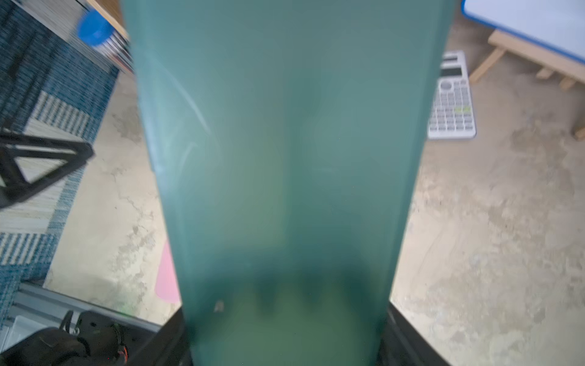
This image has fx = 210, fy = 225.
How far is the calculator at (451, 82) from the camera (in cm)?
41.3
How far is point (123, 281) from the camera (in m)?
0.46
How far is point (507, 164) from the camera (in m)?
0.36
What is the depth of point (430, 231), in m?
0.36
